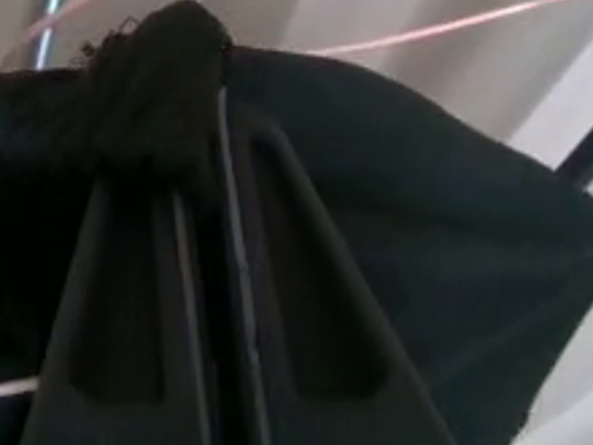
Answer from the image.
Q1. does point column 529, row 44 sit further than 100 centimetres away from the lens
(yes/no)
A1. No

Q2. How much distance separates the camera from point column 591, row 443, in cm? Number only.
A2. 101.4

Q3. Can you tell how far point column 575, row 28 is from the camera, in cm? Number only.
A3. 74.0

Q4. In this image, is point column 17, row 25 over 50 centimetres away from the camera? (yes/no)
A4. Yes

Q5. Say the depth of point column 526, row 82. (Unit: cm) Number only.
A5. 77.8

